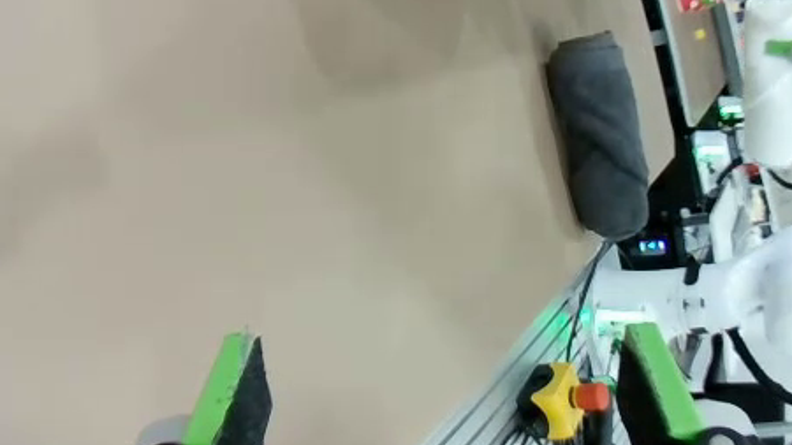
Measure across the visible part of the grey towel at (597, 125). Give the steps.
True size ≈ 21.0 cm
Edge pixels: (578, 38), (622, 239)
Size in the image = √((622 - 578)² + (239 - 38)²) = 206 px
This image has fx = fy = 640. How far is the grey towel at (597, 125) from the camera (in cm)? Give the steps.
Depth = focal length × true size / size in the image = 640 × 21.0 / 206 = 65.2 cm
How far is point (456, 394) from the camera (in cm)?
41.9
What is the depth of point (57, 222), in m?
0.216
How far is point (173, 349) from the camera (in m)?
0.251
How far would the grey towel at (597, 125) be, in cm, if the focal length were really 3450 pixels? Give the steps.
Depth = focal length × true size / size in the image = 3450 × 21.0 / 206 = 351.7 cm
